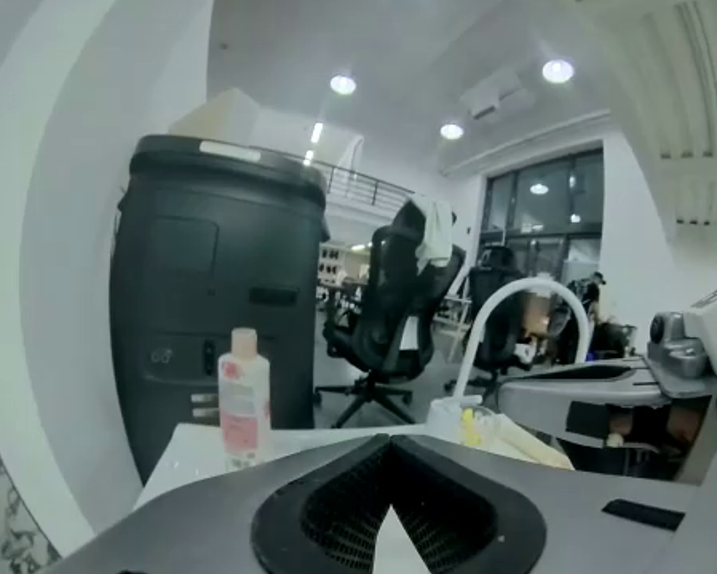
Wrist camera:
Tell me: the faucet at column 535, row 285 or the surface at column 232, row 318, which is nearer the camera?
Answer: the faucet at column 535, row 285
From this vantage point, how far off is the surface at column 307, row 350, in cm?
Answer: 68.1 centimetres
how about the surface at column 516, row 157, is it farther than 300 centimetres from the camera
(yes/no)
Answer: yes
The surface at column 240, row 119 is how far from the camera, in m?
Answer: 1.434 metres
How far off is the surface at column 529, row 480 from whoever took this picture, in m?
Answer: 0.050 metres
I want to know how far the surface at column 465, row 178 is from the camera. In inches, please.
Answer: 248.0 inches
